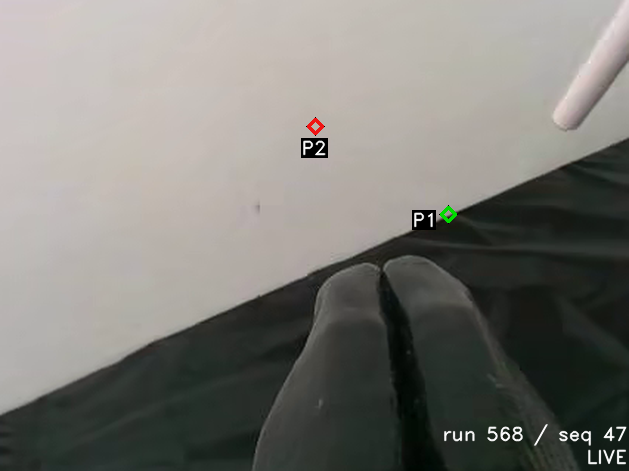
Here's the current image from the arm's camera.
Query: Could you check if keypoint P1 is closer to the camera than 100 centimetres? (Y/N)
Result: Y
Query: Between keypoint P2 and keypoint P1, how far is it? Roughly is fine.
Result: 20 centimetres
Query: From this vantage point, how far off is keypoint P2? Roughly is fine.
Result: 54 centimetres
